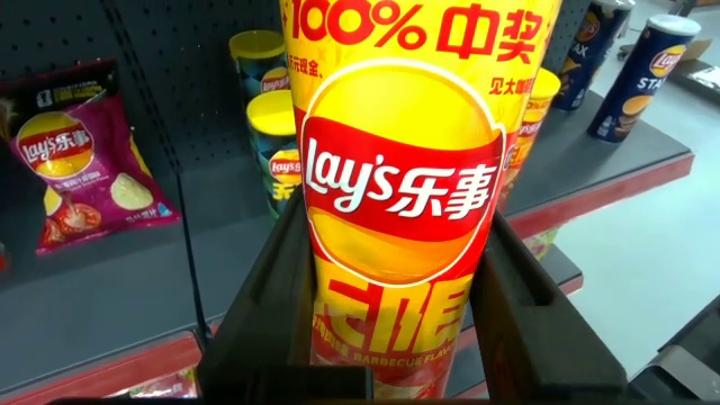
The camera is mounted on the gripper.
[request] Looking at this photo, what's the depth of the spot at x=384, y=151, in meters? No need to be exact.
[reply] 0.08 meters.
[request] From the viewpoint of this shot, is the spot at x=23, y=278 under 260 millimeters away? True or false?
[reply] False.
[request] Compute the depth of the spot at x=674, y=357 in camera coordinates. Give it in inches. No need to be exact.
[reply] 17 inches.
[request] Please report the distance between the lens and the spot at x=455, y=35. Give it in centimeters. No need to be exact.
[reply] 6 centimeters.
